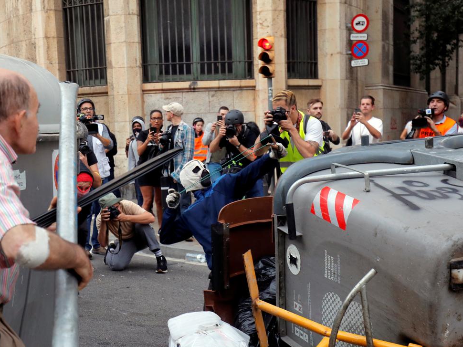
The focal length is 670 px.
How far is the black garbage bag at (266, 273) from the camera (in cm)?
418.8
